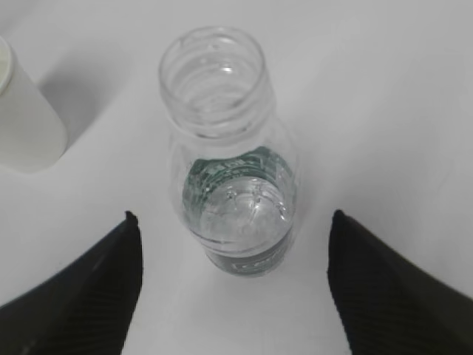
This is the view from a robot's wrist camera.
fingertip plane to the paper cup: 5.3 inches.
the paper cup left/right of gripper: Left.
